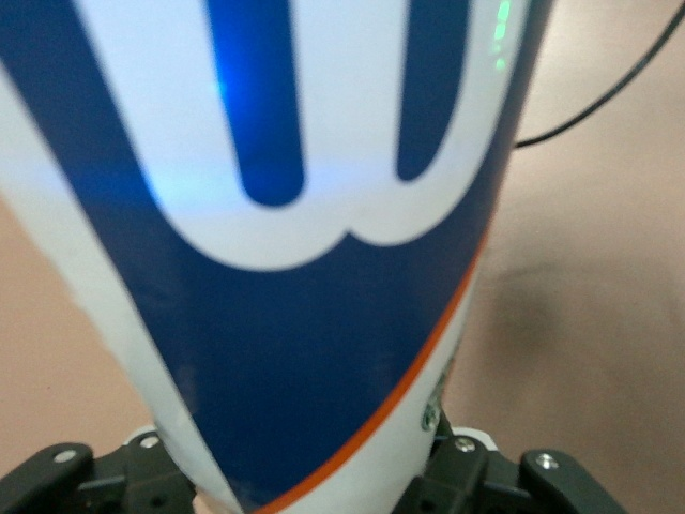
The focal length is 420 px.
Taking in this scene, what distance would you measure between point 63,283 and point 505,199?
1.065 feet

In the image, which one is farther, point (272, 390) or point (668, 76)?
point (668, 76)

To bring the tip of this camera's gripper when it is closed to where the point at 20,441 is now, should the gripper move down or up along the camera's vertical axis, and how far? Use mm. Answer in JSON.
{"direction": "down", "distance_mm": 24}

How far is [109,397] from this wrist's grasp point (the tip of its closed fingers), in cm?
12.1

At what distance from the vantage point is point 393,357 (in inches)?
2.63

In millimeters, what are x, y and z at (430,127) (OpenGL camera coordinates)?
(10, 17, -51)

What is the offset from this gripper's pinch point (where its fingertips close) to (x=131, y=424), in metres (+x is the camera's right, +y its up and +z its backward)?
(-0.094, -0.017, -0.035)

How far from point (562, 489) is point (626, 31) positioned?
0.786m

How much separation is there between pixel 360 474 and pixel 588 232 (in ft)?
0.899

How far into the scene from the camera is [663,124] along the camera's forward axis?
1.317 feet

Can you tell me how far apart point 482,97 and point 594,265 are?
0.841ft

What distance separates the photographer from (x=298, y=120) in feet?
0.152

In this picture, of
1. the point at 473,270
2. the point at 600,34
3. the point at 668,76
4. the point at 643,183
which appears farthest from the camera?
the point at 600,34

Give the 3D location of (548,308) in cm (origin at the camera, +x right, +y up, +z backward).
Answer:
(11.8, -2.8, -24.0)

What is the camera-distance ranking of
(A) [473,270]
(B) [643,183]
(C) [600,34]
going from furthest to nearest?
(C) [600,34], (B) [643,183], (A) [473,270]

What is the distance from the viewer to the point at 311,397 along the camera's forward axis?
64mm

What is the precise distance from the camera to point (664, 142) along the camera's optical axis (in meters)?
0.376

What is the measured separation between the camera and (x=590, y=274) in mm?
259

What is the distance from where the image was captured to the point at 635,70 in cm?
50.6

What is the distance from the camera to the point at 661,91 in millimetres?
461

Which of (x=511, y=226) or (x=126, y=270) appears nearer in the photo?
(x=126, y=270)

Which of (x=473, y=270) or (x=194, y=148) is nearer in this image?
(x=194, y=148)

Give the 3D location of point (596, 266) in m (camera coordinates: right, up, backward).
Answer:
(0.161, -0.003, -0.264)

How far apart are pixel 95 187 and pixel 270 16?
0.087 feet

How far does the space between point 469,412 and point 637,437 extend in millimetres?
72

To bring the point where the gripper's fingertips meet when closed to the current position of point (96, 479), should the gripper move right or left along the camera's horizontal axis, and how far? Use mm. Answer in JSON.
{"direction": "left", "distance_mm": 53}

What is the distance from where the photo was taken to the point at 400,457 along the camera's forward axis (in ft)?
0.283
